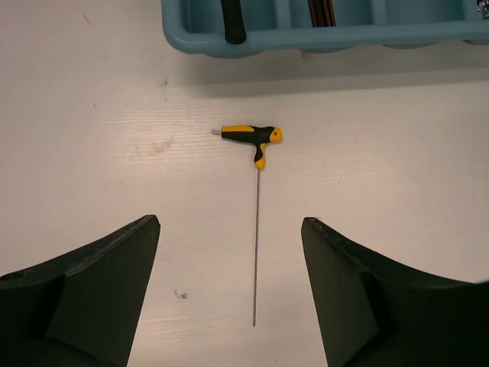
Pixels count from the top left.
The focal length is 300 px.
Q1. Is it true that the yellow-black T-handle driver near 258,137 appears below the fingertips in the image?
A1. No.

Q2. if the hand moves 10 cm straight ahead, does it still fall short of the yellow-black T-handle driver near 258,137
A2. Yes.

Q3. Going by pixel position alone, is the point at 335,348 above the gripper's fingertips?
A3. No.

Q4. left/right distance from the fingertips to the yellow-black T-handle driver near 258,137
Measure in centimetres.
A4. Right: 2.6 cm.

